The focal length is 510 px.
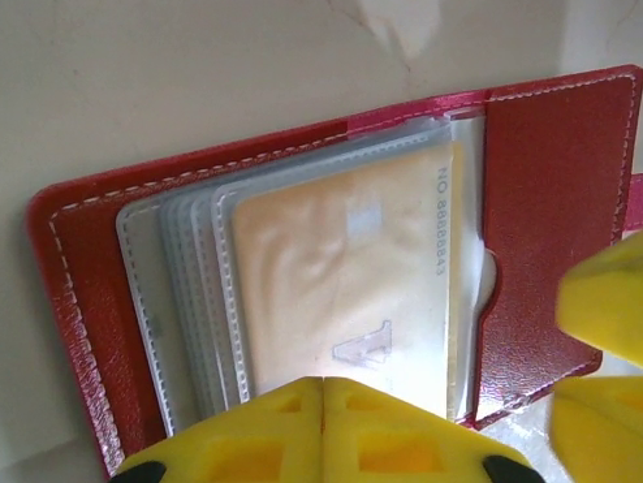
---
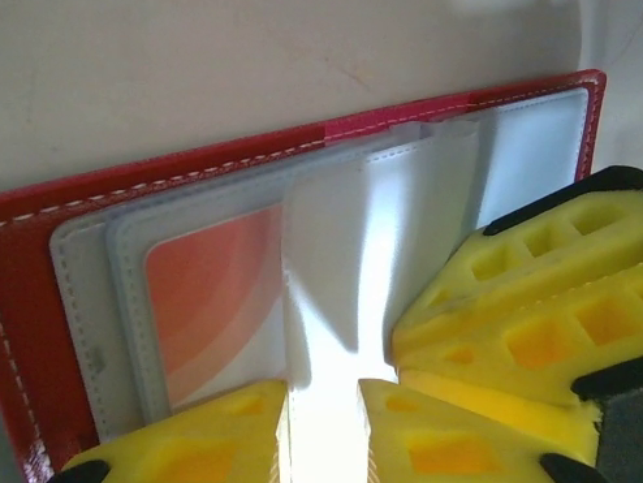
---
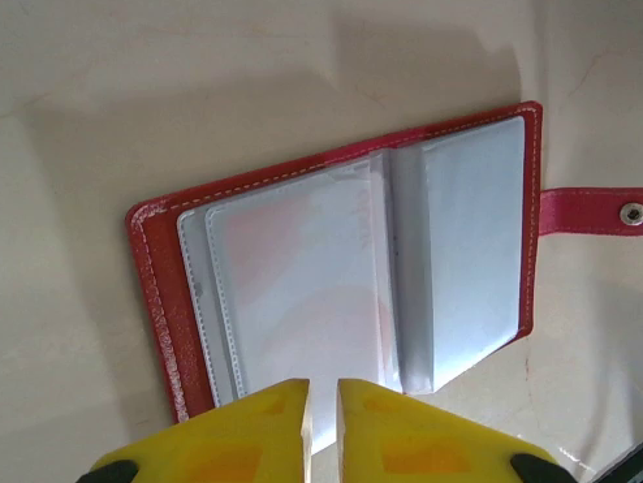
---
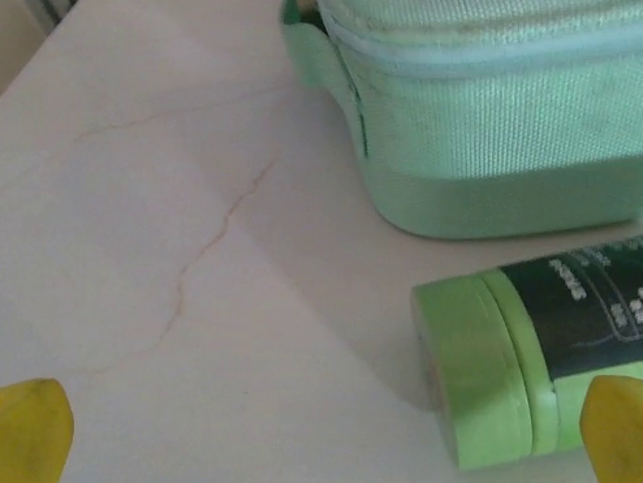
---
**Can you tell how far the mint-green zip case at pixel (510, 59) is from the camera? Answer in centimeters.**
12.8 cm

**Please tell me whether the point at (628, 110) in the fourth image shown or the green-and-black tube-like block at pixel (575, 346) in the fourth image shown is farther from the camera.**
the point at (628, 110) in the fourth image shown

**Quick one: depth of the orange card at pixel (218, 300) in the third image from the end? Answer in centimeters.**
8.2 cm

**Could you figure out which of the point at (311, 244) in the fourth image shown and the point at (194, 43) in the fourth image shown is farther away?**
the point at (194, 43) in the fourth image shown

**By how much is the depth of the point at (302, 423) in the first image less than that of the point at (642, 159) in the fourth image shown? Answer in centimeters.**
8.2 cm

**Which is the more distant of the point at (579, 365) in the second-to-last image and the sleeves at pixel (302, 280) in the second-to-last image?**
the point at (579, 365) in the second-to-last image

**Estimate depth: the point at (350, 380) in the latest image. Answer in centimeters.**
17.0 cm

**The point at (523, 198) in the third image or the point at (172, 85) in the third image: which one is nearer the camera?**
the point at (172, 85) in the third image

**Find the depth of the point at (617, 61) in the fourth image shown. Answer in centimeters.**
12.9 cm

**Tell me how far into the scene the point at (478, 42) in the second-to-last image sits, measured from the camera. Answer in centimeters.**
17.5 cm

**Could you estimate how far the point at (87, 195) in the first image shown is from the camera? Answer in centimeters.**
7.6 cm

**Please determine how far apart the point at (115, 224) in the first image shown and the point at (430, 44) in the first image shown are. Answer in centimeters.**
7.7 cm

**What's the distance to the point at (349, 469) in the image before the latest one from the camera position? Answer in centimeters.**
6.6 cm

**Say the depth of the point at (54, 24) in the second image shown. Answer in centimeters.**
6.1 cm

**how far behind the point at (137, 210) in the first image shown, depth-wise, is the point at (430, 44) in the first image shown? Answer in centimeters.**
3.3 cm

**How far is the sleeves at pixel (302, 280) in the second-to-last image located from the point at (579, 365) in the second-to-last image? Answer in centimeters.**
20.8 cm

